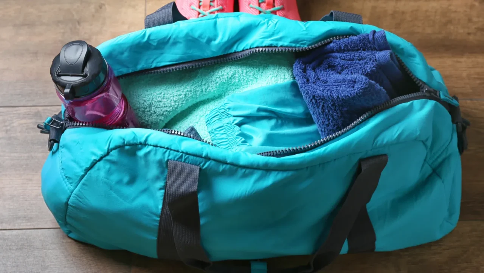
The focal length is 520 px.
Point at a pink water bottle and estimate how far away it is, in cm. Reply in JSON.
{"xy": [90, 86], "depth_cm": 62.0}
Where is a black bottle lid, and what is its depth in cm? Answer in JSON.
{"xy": [78, 70], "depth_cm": 61.3}
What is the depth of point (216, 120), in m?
0.753
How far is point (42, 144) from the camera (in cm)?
85.9
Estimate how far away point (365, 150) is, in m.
0.665
